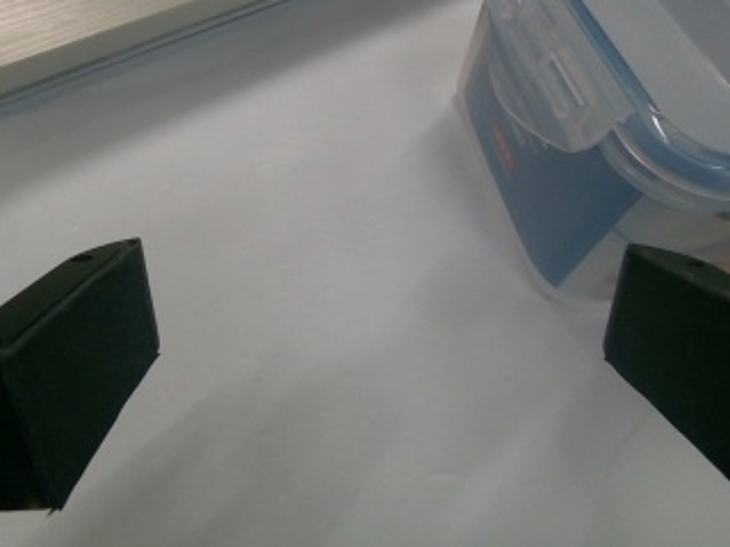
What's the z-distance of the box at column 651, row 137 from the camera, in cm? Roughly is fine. 11 cm
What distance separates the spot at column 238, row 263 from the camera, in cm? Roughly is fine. 15 cm
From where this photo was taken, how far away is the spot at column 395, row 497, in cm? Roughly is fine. 12 cm
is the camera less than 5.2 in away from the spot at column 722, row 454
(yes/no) yes
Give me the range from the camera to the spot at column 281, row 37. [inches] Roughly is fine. 8 in
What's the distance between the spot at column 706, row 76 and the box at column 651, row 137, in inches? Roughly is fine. 1 in
